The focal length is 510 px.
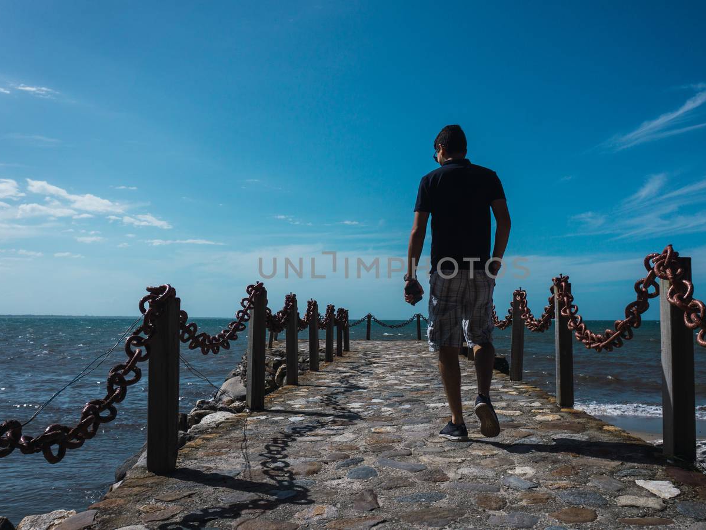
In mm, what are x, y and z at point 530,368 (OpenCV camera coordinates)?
(7627, 4444, 21394)

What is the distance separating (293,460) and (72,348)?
38.4 m

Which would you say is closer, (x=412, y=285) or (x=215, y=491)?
(x=215, y=491)

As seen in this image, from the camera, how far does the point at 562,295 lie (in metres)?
4.93

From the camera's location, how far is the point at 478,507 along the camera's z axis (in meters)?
2.60

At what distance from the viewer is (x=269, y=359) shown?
13.7m

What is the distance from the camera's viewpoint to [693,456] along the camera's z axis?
123 inches

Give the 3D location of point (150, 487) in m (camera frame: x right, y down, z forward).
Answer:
(-1.19, 1.32, 3.14)

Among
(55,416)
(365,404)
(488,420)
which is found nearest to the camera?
(488,420)

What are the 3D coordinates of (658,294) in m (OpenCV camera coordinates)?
(1.99, 0.19, 3.19)

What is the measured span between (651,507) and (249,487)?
2188 millimetres

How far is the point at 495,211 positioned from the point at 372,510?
236 cm

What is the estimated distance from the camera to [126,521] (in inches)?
104

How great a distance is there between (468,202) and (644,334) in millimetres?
58868

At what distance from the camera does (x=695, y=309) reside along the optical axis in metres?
2.68

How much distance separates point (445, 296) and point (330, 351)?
8.36m

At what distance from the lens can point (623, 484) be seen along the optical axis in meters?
2.81

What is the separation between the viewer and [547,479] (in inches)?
117

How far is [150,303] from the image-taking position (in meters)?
3.32

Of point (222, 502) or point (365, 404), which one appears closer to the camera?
point (222, 502)

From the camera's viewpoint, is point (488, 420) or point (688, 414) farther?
point (488, 420)

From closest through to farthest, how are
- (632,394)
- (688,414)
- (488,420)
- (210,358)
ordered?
(688,414) → (488,420) → (632,394) → (210,358)

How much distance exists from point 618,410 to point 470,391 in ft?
27.7
